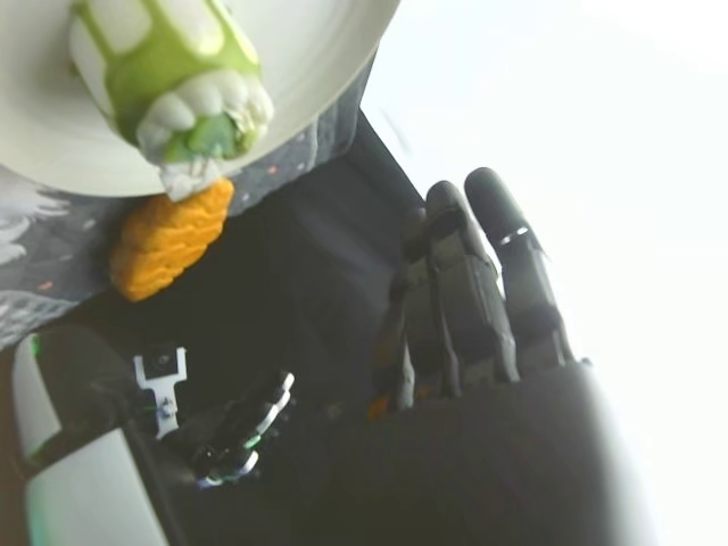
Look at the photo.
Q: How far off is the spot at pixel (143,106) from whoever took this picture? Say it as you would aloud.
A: One hundred twenty-three millimetres
